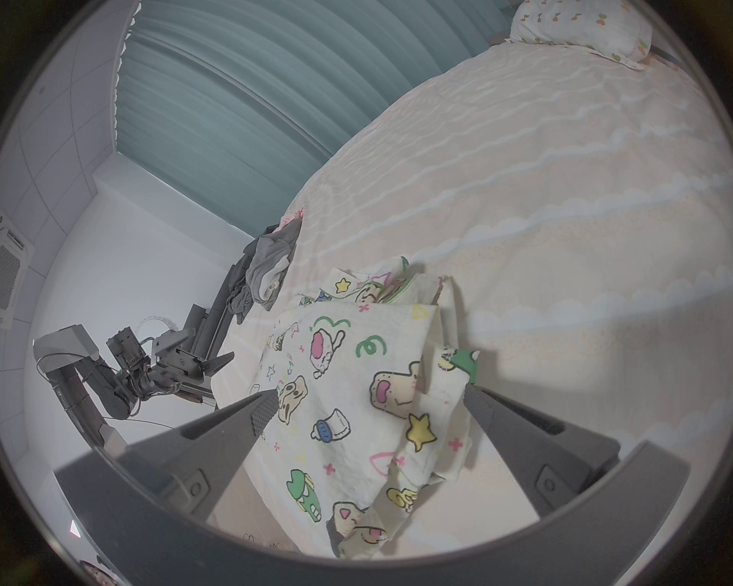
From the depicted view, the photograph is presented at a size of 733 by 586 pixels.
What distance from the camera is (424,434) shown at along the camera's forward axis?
88 millimetres

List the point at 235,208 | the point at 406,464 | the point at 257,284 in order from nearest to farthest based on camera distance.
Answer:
the point at 406,464 < the point at 257,284 < the point at 235,208

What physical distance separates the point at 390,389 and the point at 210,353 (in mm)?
2438

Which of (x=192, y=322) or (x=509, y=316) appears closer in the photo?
(x=509, y=316)

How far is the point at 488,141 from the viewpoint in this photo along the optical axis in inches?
7.58

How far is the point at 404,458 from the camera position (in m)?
0.09

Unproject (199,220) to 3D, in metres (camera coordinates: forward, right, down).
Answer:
(1.843, -1.991, -0.869)

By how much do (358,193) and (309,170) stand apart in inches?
54.17

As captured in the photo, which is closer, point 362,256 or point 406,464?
point 406,464

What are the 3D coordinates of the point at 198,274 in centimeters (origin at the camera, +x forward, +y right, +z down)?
(186.5, -195.5, -22.4)

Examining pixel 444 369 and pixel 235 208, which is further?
pixel 235 208

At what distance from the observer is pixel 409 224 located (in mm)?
233

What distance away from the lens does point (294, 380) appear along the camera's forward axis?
0.18m

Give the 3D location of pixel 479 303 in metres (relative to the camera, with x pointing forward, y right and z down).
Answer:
(0.131, 0.082, 0.007)

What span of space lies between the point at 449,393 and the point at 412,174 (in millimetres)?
313

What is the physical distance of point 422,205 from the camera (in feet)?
0.76

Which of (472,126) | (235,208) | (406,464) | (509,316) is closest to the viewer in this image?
(406,464)

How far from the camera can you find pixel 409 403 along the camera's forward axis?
0.321ft

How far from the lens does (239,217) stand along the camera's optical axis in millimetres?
2003

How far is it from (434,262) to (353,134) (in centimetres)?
147.3

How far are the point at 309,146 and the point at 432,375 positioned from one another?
66.46 inches

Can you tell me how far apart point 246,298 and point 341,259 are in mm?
576

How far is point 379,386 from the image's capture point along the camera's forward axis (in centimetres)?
10.9
